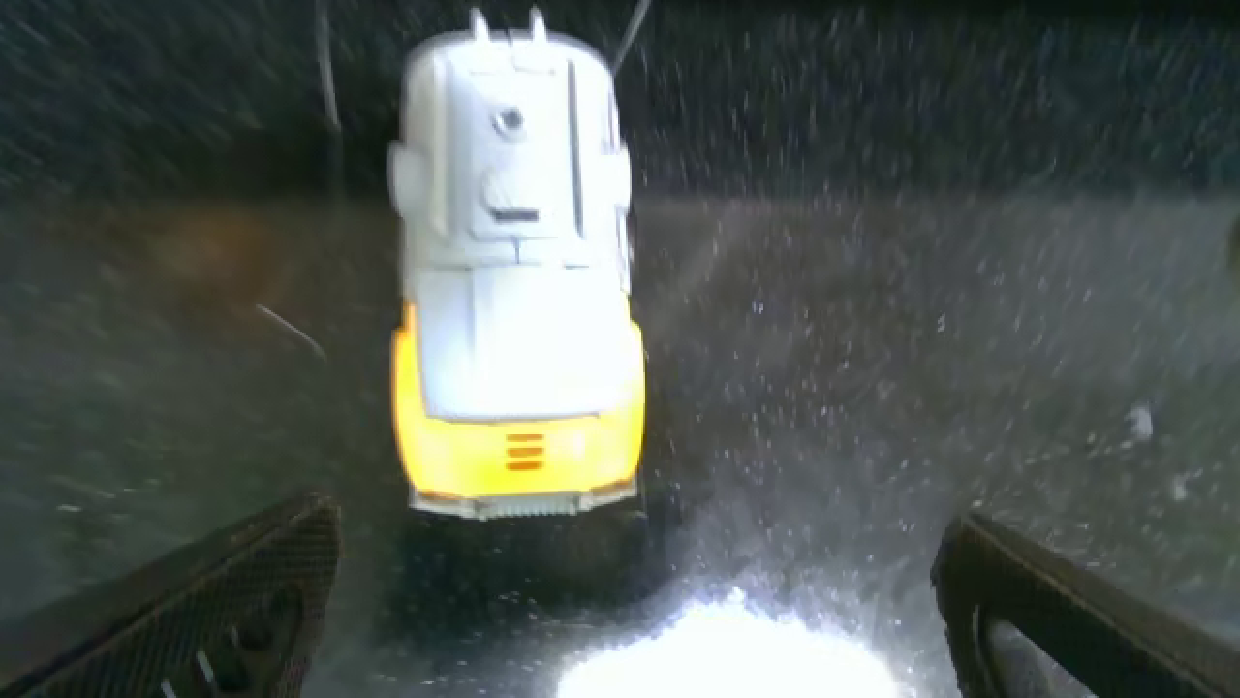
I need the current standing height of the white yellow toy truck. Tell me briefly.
Its top is 2.8 inches up.
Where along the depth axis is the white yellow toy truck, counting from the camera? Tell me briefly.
It's 4.5 inches away.
